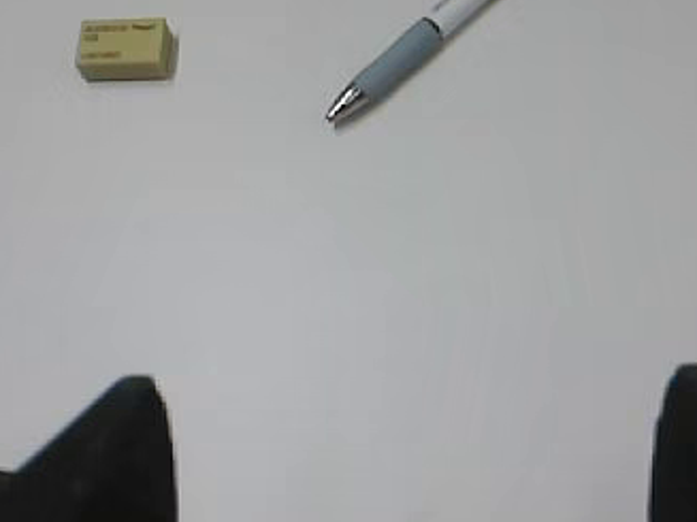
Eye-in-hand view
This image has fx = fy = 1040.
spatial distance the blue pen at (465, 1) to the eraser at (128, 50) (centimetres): 12.6
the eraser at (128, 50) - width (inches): 0.9
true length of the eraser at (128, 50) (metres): 0.035
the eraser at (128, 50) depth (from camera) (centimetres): 38.6
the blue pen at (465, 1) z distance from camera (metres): 0.390
